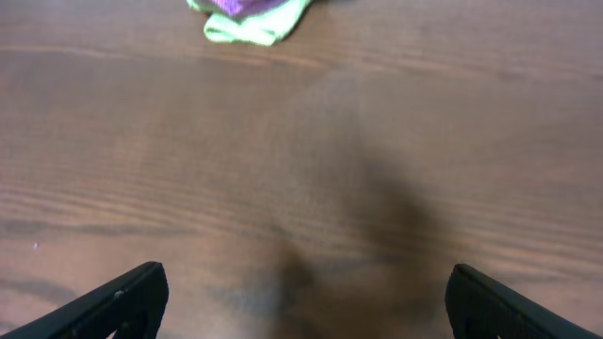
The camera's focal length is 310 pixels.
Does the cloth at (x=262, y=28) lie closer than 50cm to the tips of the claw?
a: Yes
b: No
a
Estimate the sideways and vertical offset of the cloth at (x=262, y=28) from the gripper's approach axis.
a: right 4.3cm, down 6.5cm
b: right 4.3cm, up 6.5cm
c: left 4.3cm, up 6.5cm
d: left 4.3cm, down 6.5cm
c
